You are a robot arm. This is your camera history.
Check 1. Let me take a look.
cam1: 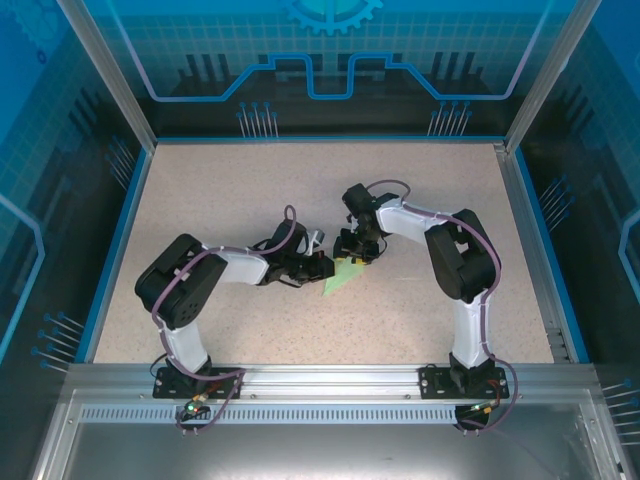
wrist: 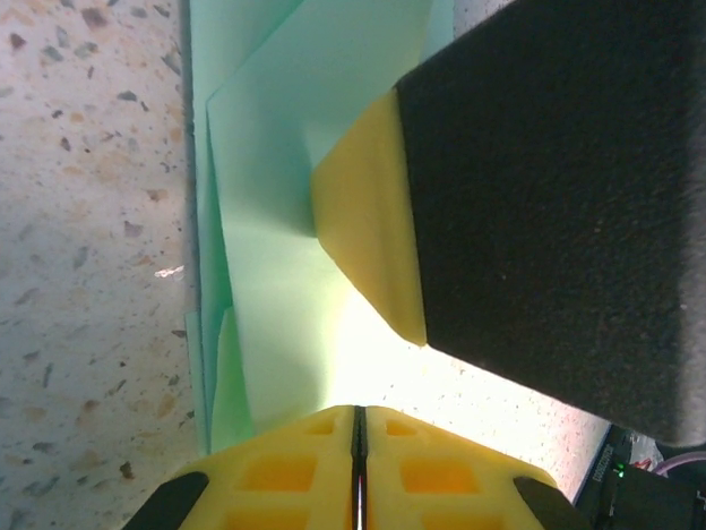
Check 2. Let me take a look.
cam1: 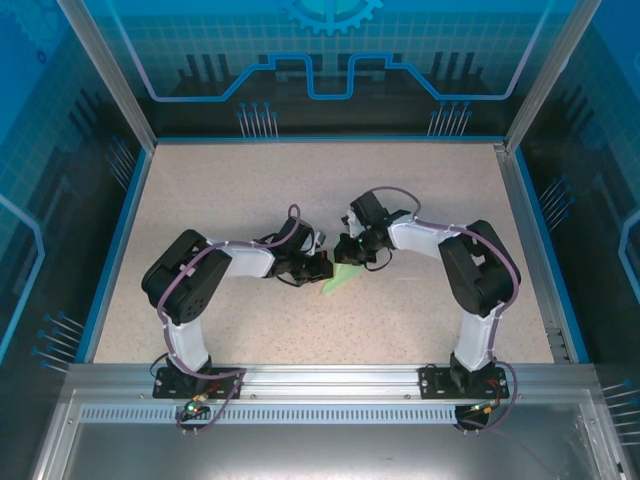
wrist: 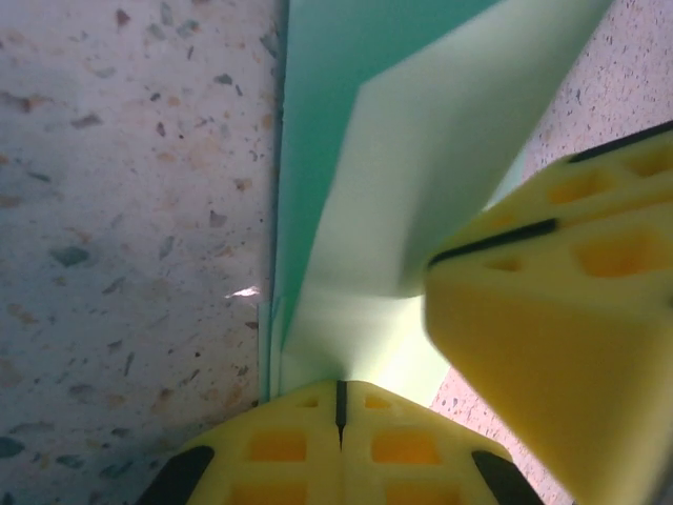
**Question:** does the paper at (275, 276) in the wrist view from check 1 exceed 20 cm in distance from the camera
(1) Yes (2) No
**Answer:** 2

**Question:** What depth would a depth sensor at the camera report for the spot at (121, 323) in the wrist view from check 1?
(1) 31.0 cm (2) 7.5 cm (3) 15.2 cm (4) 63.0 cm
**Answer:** 2

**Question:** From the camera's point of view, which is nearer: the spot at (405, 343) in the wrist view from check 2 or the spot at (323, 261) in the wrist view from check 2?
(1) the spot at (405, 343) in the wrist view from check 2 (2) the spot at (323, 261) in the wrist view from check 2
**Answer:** 2

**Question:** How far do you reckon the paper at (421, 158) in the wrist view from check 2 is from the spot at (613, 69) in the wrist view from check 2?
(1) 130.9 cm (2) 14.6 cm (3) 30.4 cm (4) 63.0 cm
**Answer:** 2

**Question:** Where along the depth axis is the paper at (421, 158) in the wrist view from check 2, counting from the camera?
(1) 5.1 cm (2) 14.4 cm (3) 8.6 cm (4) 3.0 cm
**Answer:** 3

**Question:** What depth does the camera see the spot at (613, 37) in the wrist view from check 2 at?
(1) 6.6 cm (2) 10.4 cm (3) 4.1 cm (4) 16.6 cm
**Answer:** 4

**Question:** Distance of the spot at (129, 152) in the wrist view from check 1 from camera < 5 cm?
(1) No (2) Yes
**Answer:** 1

